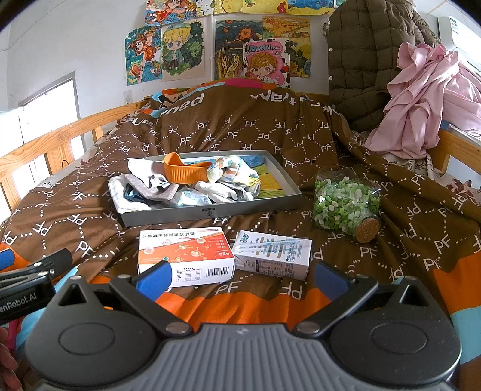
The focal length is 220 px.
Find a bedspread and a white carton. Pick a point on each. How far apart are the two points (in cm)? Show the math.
Bedspread: pixel (428, 236), depth ≈ 26.3 cm
White carton: pixel (286, 255), depth ≈ 30.4 cm
Gap in the image plane ≈ 23.7 cm
Depth gap = 30.4 − 26.3 = 4.1 cm
Distance = √(gap in the image plane² + depth gap²) = √(23.7² + 4.1²) = 24.1 cm
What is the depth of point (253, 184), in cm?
48.0
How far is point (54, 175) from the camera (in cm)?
42.9
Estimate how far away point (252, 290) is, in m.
0.282
